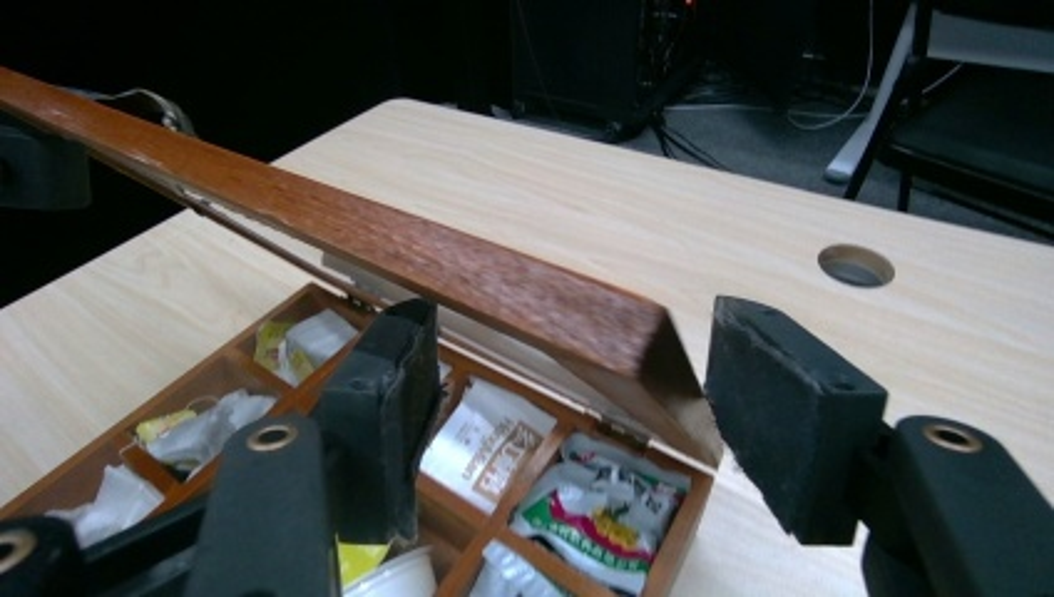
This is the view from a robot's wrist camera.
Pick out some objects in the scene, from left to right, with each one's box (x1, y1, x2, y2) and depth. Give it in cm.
brown wooden box: [0, 284, 711, 595]; 22.7 cm
white packet: [47, 465, 164, 547]; 24.7 cm
white packet: [420, 378, 554, 512]; 26.1 cm
black chair: [843, 0, 1054, 236]; 89.5 cm

